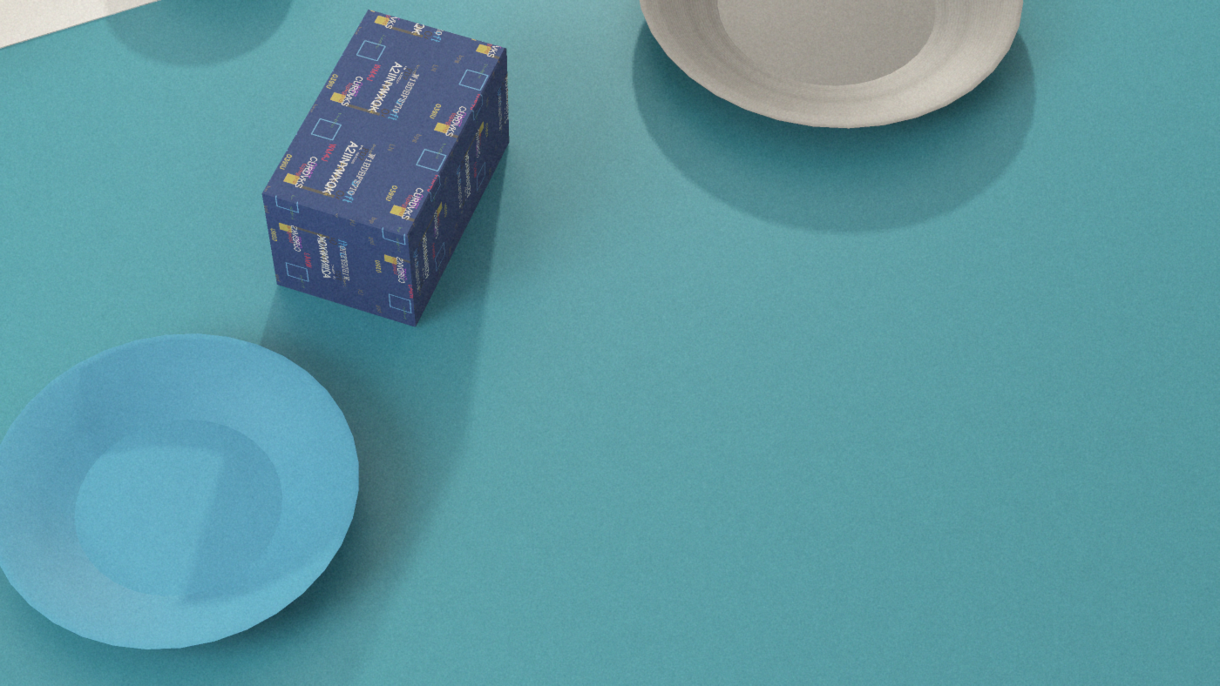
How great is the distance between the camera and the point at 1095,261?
117.3cm

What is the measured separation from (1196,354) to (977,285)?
0.11 meters

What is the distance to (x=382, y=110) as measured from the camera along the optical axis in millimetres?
1126

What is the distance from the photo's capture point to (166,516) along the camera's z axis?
1072mm

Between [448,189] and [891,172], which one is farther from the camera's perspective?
[891,172]

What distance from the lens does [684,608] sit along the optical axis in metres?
1.05

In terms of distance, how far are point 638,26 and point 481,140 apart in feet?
0.49

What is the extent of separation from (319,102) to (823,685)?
1.214 feet

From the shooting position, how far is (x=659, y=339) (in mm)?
1140

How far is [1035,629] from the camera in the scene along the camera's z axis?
105.1 centimetres

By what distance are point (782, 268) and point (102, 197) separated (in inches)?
13.69

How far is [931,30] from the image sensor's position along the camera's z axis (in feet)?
4.12

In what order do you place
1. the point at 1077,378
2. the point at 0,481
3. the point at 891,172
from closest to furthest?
the point at 0,481, the point at 1077,378, the point at 891,172

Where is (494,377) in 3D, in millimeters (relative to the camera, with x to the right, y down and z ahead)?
(-56, 17, 1125)

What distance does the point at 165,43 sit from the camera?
124.7 cm

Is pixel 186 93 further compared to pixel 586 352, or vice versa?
pixel 186 93

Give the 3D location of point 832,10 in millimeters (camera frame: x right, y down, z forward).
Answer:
(121, -181, 1264)
